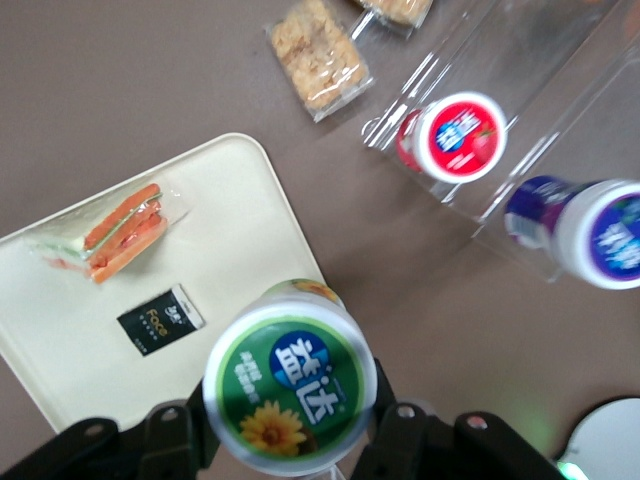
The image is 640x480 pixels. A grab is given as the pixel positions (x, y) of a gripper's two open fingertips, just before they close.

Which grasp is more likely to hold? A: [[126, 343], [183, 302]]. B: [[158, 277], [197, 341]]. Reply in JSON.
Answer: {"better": "B", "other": "finger_hits_object"}

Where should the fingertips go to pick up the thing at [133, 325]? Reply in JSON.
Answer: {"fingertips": [[145, 289], [182, 343]]}

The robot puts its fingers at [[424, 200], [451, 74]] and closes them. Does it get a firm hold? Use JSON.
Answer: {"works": true}

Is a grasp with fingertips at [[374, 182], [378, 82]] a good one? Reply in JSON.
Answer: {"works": false, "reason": "misses"}

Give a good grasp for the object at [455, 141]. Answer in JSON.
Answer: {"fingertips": [[445, 81], [446, 195]]}

